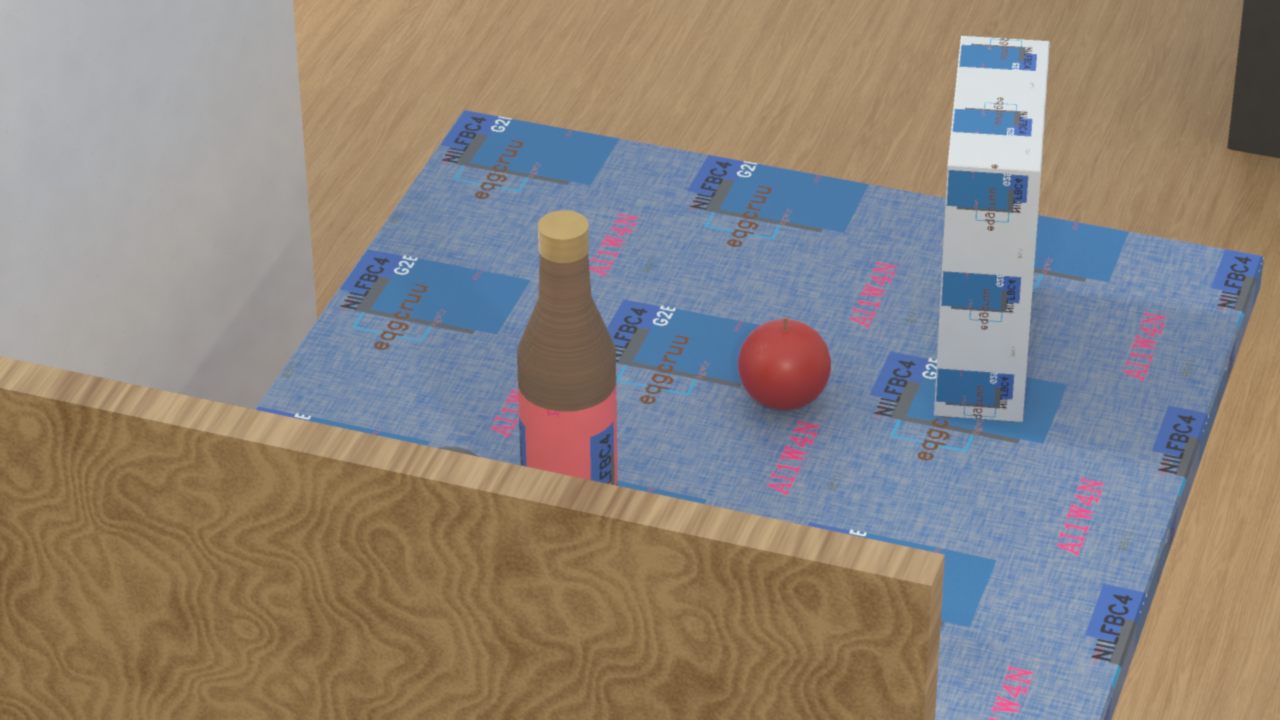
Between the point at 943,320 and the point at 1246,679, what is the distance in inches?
51.94

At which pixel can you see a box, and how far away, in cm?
(991, 228), 222.2 cm

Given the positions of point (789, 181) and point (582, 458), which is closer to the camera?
point (582, 458)

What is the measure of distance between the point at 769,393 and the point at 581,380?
0.685ft

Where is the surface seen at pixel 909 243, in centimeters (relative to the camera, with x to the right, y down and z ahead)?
(18.8, -8.1, 247.4)

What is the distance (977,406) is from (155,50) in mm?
606

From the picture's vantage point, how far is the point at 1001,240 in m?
2.23

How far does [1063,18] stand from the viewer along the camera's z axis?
4469mm

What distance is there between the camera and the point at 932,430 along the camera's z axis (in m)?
2.31

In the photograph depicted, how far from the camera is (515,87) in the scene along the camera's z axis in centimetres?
434.9

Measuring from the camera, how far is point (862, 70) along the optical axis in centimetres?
437.5

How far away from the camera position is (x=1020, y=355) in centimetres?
227.8

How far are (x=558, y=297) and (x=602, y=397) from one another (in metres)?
0.07

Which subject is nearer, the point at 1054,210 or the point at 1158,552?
the point at 1158,552

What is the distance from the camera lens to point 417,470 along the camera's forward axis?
1.45 m

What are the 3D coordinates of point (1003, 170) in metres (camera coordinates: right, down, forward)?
(0.225, -0.117, 2.195)

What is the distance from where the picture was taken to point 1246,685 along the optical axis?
11.394 ft

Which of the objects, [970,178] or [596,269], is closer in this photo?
[970,178]
